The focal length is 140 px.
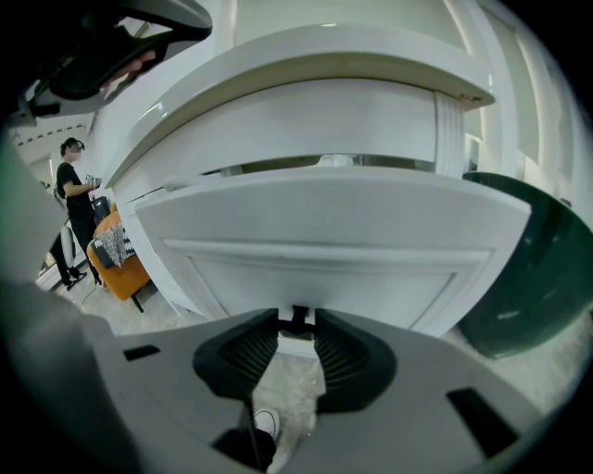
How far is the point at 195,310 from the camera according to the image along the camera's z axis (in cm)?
46.9

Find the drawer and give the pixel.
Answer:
(325, 232)

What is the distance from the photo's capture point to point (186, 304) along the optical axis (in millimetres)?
466
